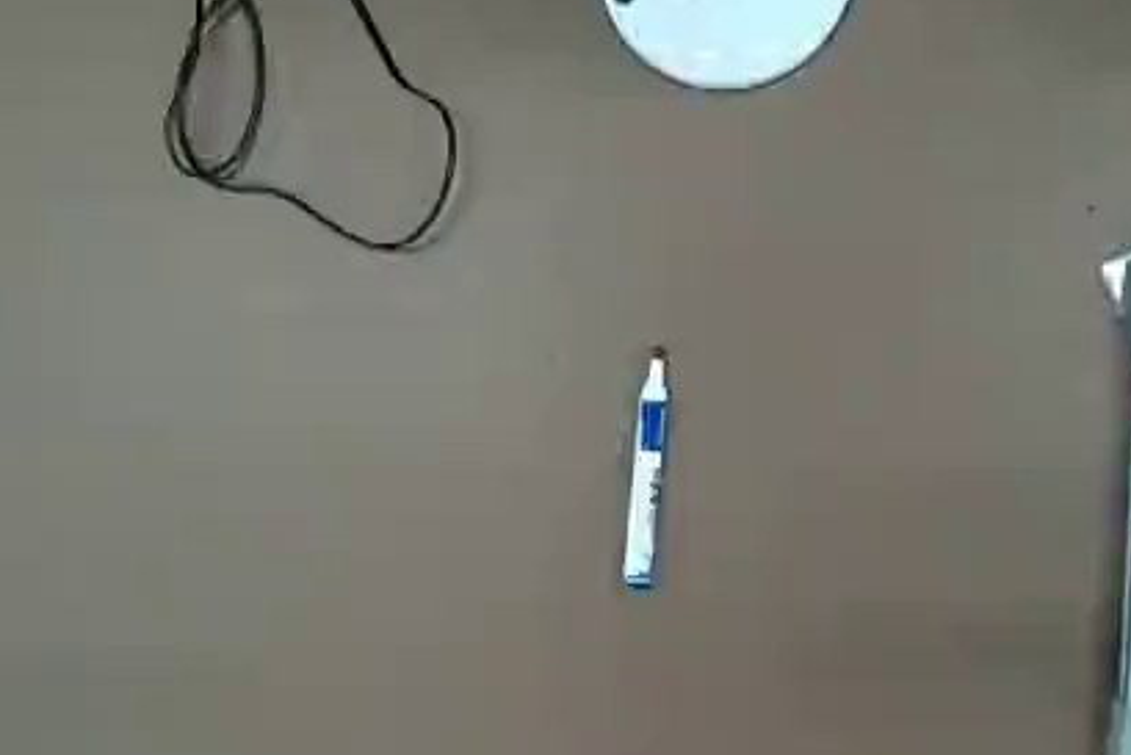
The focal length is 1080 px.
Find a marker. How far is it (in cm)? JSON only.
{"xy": [656, 399], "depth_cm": 60.5}
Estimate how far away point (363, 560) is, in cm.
62.5
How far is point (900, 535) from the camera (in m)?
0.614
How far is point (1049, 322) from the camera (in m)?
0.597
